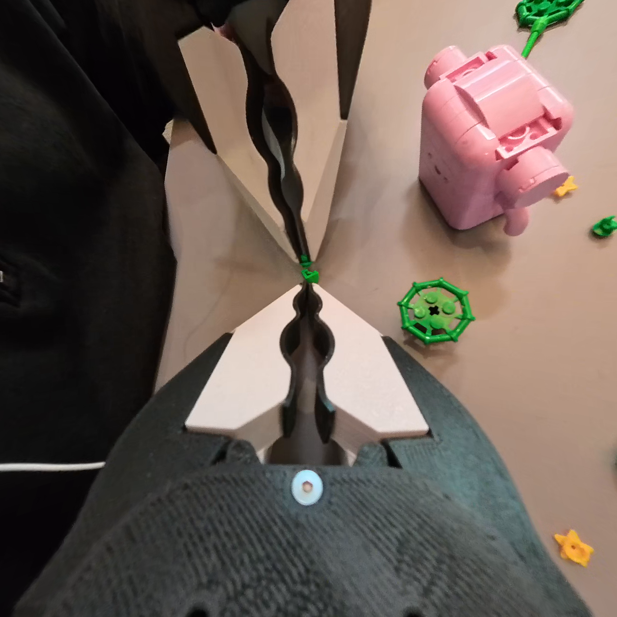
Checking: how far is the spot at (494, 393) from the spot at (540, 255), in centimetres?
Approximately 6.6 centimetres.

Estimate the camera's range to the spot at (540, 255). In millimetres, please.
Its depth is about 118 millimetres.

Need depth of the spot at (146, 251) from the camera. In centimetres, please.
Its depth is about 19.1 centimetres.

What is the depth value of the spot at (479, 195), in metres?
Its depth is about 0.106 metres.

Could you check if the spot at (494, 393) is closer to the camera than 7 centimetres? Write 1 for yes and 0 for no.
0

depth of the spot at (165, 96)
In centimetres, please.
Estimated at 24.9 centimetres.

